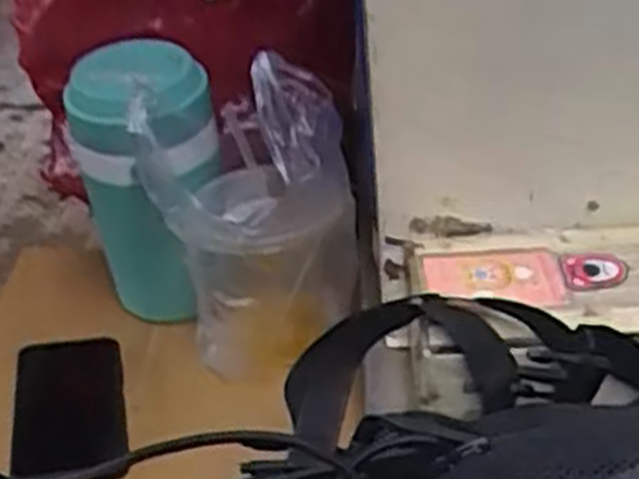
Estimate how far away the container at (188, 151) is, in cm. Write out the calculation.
Edge pixels: (125, 40), (175, 322)
Real size ≈ 22.0 cm
Apparent size = sqrt((175 - 125)^2 + (322 - 40)^2) = 286 px
Focal length ≈ 970 px
Depth = focal length * real size / apparent size = 970 * 22.0 / 286 = 74.6 cm
